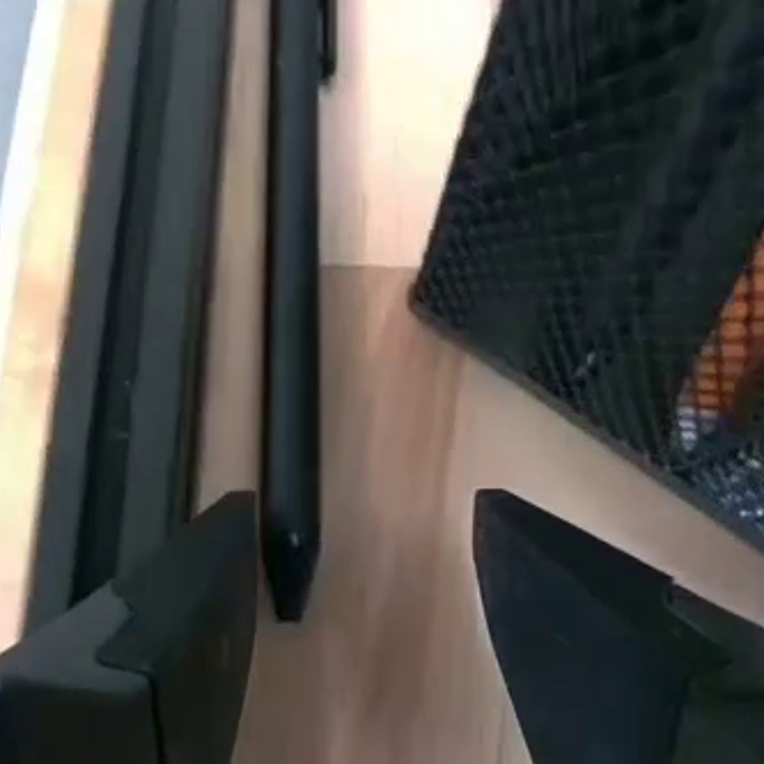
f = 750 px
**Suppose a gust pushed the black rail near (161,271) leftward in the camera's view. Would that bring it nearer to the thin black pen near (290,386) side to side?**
no

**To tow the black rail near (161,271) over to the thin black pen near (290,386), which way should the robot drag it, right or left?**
right

